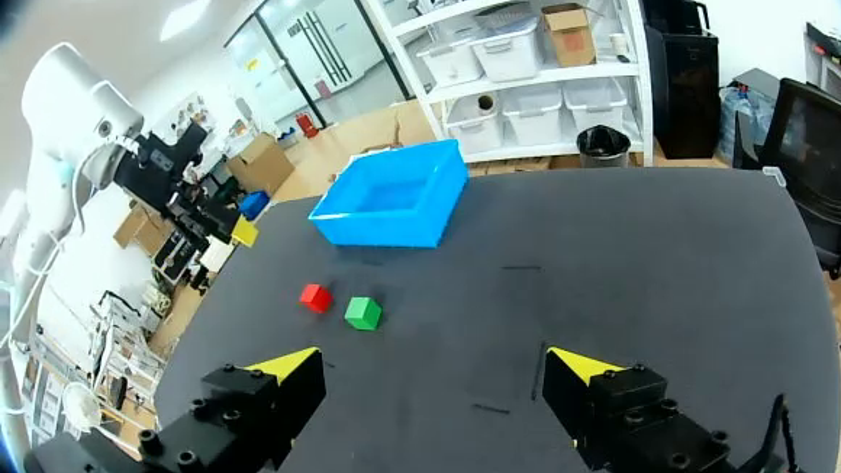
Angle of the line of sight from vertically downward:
52°
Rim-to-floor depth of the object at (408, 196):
6.9 centimetres
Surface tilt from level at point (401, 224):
87°
